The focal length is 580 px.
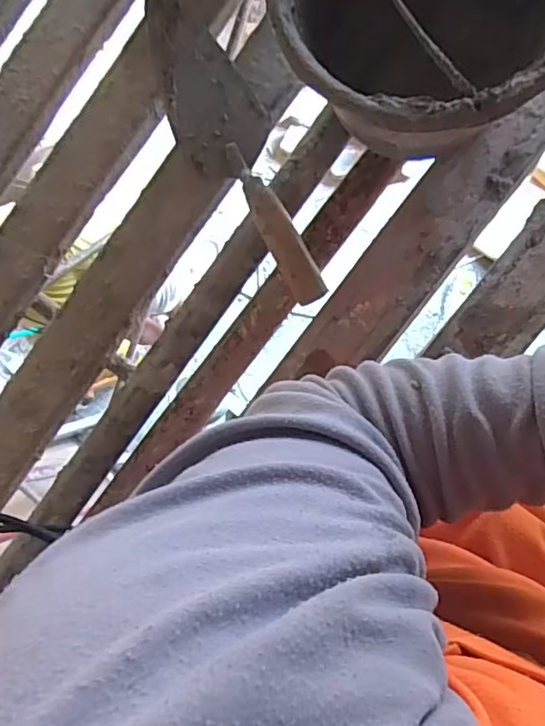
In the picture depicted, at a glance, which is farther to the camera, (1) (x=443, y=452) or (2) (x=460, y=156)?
(2) (x=460, y=156)

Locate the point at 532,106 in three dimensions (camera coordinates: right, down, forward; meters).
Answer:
(0.246, -0.241, 0.550)

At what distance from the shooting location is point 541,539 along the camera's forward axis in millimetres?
351

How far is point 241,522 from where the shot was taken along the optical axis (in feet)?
0.590

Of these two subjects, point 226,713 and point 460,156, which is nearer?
point 226,713

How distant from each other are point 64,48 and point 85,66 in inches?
1.07

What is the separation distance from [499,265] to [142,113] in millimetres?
397

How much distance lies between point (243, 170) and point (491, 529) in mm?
415

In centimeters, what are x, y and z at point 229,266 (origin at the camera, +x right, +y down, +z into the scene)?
(-4.3, -9.6, 60.1)

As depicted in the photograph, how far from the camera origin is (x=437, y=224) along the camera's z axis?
555 millimetres

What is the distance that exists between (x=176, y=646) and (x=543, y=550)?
0.980ft

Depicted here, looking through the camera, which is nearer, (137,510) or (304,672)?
(304,672)

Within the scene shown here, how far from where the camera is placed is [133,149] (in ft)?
2.090

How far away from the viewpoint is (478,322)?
0.541 m

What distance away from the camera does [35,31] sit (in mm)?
661

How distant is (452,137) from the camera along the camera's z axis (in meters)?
0.505

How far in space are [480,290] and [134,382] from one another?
1.169 ft

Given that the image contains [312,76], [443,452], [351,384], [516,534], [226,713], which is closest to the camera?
[226,713]

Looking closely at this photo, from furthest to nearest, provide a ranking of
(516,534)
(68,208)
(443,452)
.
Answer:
(68,208) → (516,534) → (443,452)

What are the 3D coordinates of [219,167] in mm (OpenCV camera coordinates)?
(-51, -194, 600)

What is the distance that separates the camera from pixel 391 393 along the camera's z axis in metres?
0.267

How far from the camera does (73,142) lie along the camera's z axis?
0.644m

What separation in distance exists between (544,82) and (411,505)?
1.061 ft
